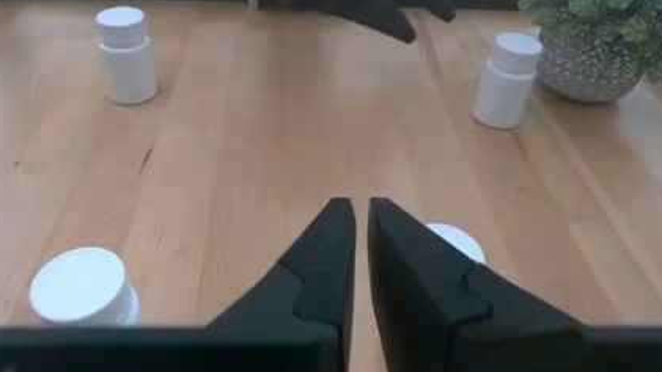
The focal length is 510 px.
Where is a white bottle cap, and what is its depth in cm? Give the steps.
Pixel: (120, 19)
Edge pixels: (100, 31), (145, 24)
Size in pixels = sqrt((145 - 100)^2 + (31 - 24)^2) = 46 px
Physical size ≈ 3.3 cm
Distance from the camera = focal length * physical size / size in pixels = 510 * 3.3 / 46 = 36.6 cm
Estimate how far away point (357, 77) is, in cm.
47.6
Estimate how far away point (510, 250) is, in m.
0.318
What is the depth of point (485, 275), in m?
0.071
